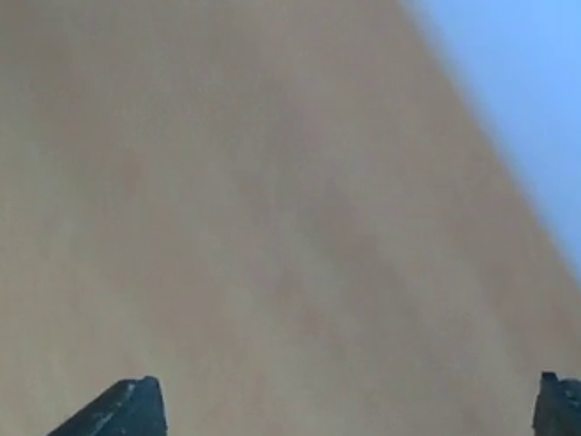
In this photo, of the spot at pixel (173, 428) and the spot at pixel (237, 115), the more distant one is the spot at pixel (237, 115).
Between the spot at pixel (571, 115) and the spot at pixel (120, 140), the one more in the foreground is the spot at pixel (120, 140).
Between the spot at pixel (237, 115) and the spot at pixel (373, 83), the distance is 11.0 cm.
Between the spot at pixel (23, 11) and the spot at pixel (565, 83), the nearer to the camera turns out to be the spot at pixel (23, 11).
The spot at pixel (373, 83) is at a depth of 47.2 cm.
